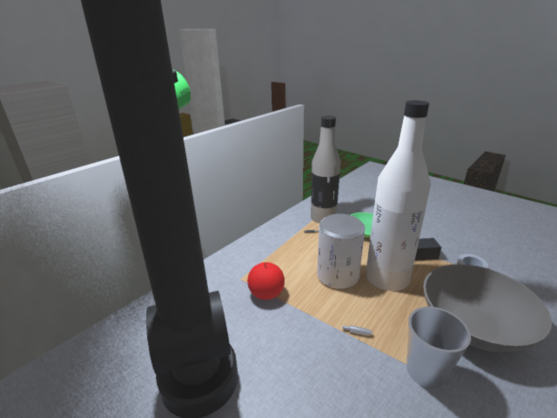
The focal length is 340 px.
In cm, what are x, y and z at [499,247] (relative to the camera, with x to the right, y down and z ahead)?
(43.7, 7.7, 67.0)

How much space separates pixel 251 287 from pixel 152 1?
0.404 m

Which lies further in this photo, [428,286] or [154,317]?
[428,286]

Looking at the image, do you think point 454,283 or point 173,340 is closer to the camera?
point 173,340

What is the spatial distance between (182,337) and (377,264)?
33.8cm

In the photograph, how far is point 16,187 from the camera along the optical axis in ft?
2.070

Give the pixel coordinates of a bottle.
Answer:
(325, 172)

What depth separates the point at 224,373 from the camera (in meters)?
0.405

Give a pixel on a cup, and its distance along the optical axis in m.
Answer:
[437, 333], 0.437 m

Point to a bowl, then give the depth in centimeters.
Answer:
[489,306], 52.4 centimeters

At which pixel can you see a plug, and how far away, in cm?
(358, 330), 48.8 cm

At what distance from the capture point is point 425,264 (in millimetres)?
630

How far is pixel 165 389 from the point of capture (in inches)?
15.29

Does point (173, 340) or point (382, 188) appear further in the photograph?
point (382, 188)

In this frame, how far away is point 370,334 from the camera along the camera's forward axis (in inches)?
19.09

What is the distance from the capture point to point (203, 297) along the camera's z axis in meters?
0.356

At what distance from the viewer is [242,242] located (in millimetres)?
705

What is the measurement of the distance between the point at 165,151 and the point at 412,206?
35.9 cm

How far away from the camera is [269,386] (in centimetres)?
42.6

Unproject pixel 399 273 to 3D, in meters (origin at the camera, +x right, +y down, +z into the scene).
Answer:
(0.197, 0.106, 0.552)

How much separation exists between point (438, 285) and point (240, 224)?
70.8 cm
